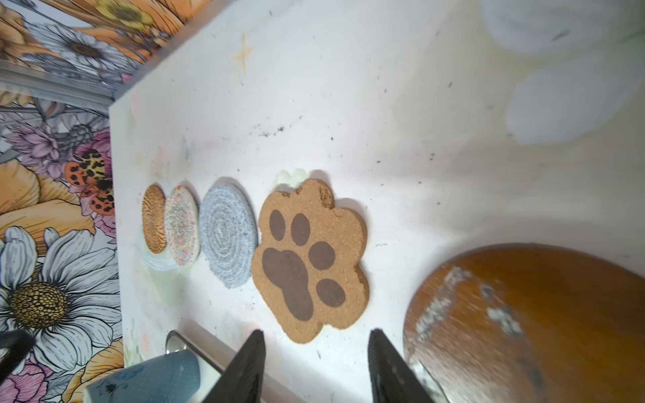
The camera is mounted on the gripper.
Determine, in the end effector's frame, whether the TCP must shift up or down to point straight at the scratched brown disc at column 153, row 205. down
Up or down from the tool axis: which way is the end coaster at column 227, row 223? down
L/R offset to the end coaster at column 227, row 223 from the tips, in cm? left 9.3 centimeters
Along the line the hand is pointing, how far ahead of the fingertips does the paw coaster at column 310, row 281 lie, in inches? 2.9 inches
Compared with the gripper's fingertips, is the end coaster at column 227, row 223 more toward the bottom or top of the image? top
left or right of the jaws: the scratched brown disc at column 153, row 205 left
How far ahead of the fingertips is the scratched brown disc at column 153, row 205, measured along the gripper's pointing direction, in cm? 28.3 centimeters
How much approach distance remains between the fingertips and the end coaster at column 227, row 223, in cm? 15.2 centimeters
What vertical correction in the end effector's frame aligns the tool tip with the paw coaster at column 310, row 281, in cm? down 3.7 centimeters
